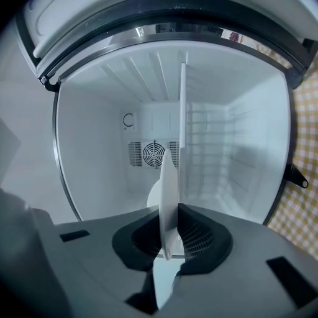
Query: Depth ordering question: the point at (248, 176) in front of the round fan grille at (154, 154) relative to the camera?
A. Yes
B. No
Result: A
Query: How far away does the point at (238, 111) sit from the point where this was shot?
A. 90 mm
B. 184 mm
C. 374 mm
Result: B
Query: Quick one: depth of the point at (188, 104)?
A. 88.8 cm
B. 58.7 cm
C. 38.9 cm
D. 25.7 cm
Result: D
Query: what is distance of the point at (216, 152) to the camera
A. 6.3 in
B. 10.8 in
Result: B
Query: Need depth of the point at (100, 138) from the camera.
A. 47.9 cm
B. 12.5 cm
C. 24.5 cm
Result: C
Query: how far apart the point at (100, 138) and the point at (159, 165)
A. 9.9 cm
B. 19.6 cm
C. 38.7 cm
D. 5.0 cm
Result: B
